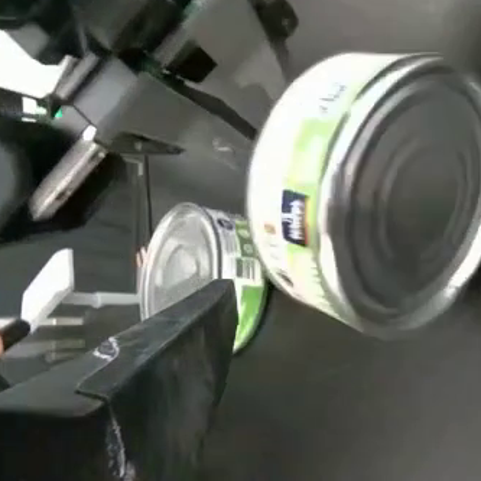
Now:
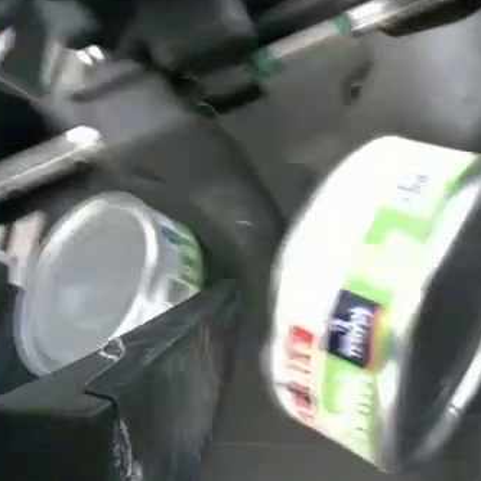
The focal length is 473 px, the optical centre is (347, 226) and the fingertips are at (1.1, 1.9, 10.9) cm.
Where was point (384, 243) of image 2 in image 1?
[308, 147]
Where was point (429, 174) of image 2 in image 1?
[345, 83]
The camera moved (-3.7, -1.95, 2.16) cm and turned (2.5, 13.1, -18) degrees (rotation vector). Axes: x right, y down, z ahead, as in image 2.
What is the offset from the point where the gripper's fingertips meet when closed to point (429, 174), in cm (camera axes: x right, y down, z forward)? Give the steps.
Same point in image 1: (345, 83)
Lens distortion: small
Corrected for the turn = (345, 83) rotated by (-2.5, -13.1, 18) degrees = (279, 92)
Disparity in x = 279 - 429 = -150 px
Pixels from centre = 279 - 347 = -68 px
Depth = (focal length * move right - pixels from centre * move ahead) / disparity = (473 * (-3.7) - (-68) * 2.16) / (-150) = (-1750.1 - (-146.88)) / (-150) = -1603.22 / (-150) = 10.7 cm
Right of the camera = (x - centre x) * depth / focal length = (429 - 347) * 10.7 / 473 = 1.9 cm
Down from the camera = (y - centre y) * depth / focal length = (174 - 226) * 10.7 / 473 = -1.2 cm
Offset = (right, down, depth) - fingertips = (1.9, -1.2, 10.7) - (1.1, 1.9, 10.9) = (0.8, -3.1, -0.2) cm
Is that point where the fingertips would close? no
